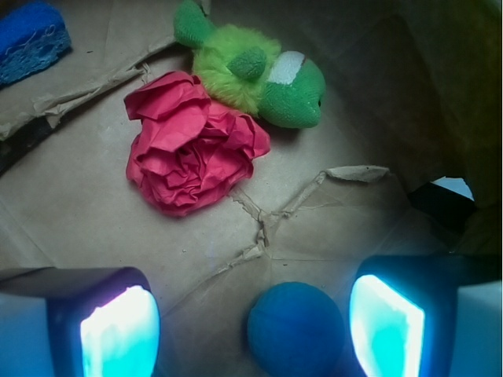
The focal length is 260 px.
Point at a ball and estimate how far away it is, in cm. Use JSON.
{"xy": [295, 330], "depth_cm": 9.8}
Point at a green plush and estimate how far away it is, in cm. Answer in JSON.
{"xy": [259, 75], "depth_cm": 10.5}
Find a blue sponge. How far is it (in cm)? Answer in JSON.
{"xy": [31, 40], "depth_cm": 10.4}
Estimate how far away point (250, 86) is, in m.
0.107
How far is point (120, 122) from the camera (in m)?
0.125
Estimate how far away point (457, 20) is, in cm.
7.9
